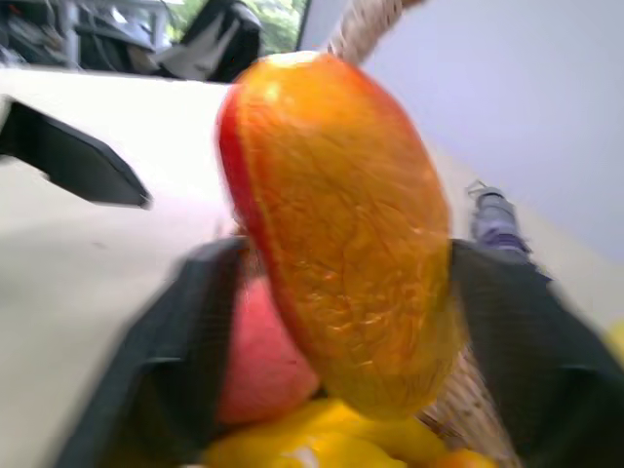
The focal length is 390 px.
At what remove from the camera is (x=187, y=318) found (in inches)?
2.63

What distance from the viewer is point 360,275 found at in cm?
8.6

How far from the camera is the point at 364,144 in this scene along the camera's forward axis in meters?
0.085

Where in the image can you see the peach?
[268,361]

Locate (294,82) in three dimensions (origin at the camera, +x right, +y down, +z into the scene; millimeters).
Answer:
(-3, -33, 83)

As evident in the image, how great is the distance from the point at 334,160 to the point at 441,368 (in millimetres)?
59

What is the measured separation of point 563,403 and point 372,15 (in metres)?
0.114

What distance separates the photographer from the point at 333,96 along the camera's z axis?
8.4cm

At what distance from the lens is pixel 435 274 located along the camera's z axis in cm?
9.3

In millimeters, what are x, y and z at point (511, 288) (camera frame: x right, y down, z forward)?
(40, 11, 75)

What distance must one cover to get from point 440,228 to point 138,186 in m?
0.125

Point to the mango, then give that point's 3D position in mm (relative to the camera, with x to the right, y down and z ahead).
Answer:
(341, 234), at (8, 0, 84)

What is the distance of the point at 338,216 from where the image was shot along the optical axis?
0.273 feet

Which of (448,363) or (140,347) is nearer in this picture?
(140,347)

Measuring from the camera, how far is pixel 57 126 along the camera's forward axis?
0.165 m

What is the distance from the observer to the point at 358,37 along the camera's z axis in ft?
0.404

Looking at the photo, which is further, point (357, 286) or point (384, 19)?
point (384, 19)

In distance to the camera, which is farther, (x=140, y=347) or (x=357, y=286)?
(x=357, y=286)

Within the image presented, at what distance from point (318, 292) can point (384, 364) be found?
0.077 feet
